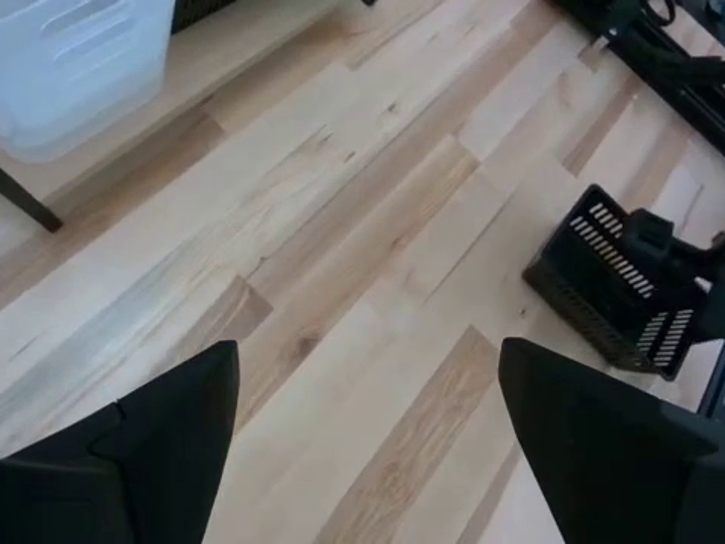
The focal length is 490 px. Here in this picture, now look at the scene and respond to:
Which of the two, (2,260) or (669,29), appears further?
(669,29)

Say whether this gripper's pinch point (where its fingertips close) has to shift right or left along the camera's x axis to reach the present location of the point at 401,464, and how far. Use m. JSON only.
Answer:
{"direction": "right", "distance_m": 0.028}

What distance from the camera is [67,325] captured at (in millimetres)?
322

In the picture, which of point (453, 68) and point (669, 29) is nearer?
point (453, 68)

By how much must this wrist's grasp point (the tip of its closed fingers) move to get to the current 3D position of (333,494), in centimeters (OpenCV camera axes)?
(-2.3, 14.1, 24.2)

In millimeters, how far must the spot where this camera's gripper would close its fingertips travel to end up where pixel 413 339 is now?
312

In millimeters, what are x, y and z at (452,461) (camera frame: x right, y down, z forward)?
(71, 151, 394)

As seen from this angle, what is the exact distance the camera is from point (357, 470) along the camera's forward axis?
364mm

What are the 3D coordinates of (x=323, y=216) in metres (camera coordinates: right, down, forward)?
(-0.034, -0.048, 0.424)

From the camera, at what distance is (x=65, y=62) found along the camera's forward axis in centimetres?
24.9

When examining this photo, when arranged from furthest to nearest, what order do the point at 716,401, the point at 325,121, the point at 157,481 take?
the point at 716,401 > the point at 325,121 > the point at 157,481

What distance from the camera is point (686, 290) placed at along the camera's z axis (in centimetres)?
48.0

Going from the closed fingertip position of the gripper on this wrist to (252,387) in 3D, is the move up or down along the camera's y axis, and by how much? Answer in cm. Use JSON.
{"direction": "down", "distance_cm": 6.5}

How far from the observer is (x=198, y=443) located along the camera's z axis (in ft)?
0.261

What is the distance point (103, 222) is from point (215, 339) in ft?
0.399

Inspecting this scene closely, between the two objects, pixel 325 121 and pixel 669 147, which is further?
pixel 669 147

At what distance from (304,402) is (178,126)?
0.819 feet

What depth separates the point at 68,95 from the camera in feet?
0.890

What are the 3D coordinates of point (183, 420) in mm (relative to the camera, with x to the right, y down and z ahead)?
(-28, 23, 73)

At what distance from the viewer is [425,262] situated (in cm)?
44.7

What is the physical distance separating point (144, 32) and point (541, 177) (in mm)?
409

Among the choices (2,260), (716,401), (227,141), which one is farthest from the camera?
(716,401)

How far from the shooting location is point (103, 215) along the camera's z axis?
355 millimetres

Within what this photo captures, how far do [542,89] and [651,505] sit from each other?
0.596 meters

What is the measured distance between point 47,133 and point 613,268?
1.678 ft

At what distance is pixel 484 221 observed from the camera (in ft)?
1.596

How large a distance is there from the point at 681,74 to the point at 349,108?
1.479 feet
